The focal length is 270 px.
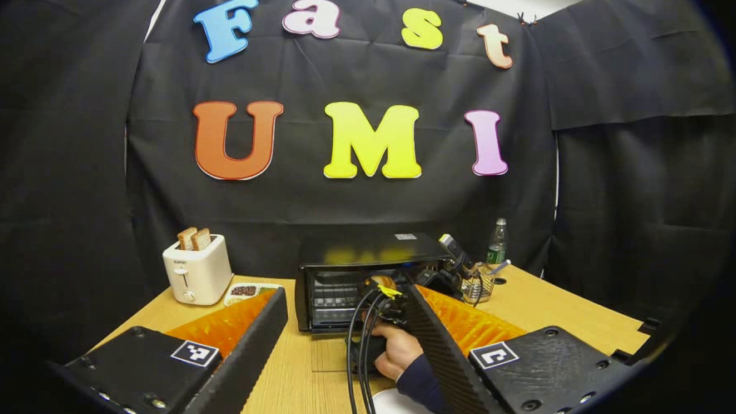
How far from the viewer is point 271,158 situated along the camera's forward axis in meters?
0.763

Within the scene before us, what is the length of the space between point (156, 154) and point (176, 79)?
290mm

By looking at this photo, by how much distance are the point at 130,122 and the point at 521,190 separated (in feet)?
4.770

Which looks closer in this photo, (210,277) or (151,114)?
(210,277)

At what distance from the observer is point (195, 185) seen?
2.268 feet

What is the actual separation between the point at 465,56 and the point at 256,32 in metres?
0.813

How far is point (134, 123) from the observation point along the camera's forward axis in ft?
1.831

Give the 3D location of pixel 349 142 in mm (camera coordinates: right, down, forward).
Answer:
(-59, -234, 823)

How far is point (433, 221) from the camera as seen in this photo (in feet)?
2.924

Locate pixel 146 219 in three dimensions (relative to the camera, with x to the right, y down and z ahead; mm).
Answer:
(-702, 74, 633)

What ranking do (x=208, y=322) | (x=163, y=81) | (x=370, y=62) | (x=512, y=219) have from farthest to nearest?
(x=512, y=219), (x=370, y=62), (x=163, y=81), (x=208, y=322)

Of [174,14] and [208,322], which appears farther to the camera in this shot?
[174,14]

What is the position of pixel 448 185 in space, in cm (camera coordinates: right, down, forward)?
(28.0, -8.0, 89.4)

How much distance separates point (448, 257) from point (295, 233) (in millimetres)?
482

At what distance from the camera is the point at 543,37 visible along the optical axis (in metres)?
0.814

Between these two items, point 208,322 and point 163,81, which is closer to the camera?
point 208,322

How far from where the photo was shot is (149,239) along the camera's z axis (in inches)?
25.34

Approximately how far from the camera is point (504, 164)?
90.8 centimetres

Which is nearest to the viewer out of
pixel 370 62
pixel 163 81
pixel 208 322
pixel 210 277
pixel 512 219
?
pixel 208 322

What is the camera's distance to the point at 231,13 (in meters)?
0.637

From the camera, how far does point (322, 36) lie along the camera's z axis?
2.467ft

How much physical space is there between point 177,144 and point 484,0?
154.4 cm

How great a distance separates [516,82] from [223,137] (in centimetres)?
114.3
